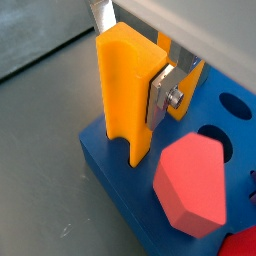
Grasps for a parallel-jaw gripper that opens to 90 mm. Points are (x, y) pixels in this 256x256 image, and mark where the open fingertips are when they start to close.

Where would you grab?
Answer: [[151, 156], [224, 234]]

